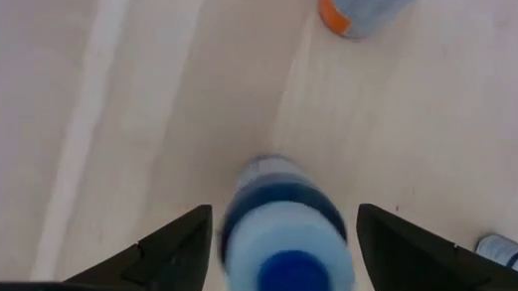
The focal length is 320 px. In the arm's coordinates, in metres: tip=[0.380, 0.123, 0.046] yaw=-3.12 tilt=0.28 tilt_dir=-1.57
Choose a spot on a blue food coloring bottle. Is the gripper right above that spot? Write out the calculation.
Blue food coloring bottle: pixel (285, 248)
Where the gripper would land: (289, 218)
Gap right in the image ≈ -0.005 m
Gap up in the image ≈ 0.007 m (measured in the arm's xy plane; from this camera angle, the point appears below the landing spot)
Image right, in the arm's axes = (cos(yaw), sin(yaw)) = (cos(-3.12), sin(-3.12)) = (-1.000, -0.022)
Image up, in the arm's axes = (-sin(yaw), cos(yaw)) = (0.022, -1.000)
Move = gap right * image right + gap up * image up = -0.005 * (-1.000, -0.022) + 0.007 * (0.022, -1.000) = (0.005, -0.007) m
New position = tip + move = (0.380, 0.123) + (0.005, -0.007) = (0.385, 0.116) m
Distance to move = sqrt(0.005^2 + (-0.007)^2) = 0.009 m
Lined up (within 0.02 m)? 0.009 < 0.02, so yes
